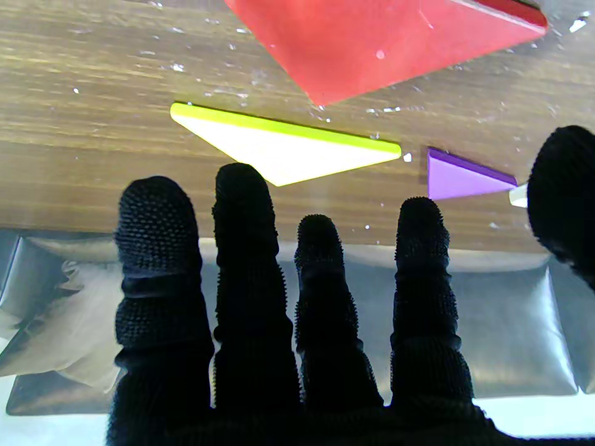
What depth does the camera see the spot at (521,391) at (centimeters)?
The camera is 48.8 cm from the spot at (521,391).
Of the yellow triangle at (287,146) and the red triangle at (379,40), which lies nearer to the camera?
The nearer one is the red triangle.
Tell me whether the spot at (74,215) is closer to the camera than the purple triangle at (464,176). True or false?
false
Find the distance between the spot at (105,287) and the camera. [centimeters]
That's 48.3 cm.
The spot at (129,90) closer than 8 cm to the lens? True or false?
false
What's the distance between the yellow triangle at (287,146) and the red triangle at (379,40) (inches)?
Around 3.6 in, point to point.
